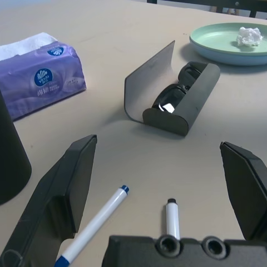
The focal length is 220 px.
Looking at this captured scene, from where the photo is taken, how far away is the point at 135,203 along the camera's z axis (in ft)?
0.64

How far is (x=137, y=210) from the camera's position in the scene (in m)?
0.19

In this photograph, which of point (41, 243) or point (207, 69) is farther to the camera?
point (207, 69)

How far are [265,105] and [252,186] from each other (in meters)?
0.26

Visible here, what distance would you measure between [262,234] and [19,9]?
1025 millimetres

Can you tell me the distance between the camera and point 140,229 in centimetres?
17.5

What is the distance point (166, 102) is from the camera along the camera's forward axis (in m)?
0.27

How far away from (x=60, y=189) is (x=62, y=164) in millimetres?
15

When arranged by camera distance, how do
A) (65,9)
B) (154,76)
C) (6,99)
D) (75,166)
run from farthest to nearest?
1. (65,9)
2. (154,76)
3. (6,99)
4. (75,166)

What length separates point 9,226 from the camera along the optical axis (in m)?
0.18

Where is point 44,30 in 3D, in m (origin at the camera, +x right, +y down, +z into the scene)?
(-0.243, -0.280, 0.600)

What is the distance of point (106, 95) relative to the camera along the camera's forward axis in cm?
33.9

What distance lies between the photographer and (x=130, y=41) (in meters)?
0.52

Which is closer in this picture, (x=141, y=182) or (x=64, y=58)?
(x=141, y=182)

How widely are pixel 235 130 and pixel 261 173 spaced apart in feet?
0.62

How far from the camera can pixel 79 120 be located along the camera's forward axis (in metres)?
0.29

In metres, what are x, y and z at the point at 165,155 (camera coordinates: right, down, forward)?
(0.035, 0.024, 0.237)
